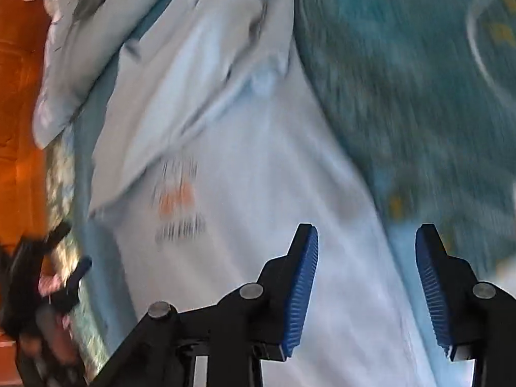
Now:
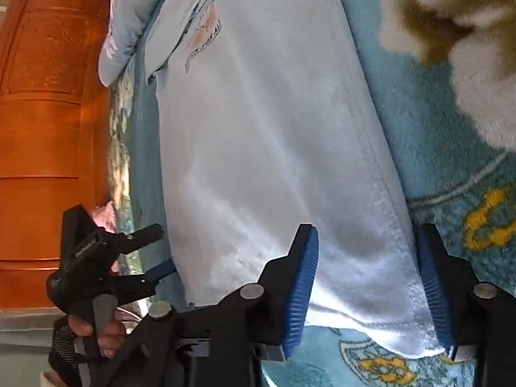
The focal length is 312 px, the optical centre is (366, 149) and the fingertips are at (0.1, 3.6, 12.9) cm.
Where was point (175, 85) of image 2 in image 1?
[143, 249]
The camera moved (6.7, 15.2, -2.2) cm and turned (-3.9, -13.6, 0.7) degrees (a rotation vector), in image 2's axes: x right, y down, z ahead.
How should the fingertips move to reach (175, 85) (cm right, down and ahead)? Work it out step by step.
Match in image 1: (143, 249)
Lens distortion: too large to triangulate
Estimated depth ≈ 27.5 cm
Right of the camera ≈ -19.9 cm
Down from the camera ≈ -6.7 cm
From the fingertips = (right, down, depth) - fingertips = (-19.9, -6.7, 27.5) - (0.1, 3.6, 12.9) = (-20.0, -10.3, 14.6) cm
Would closing now pinch that exact spot? no
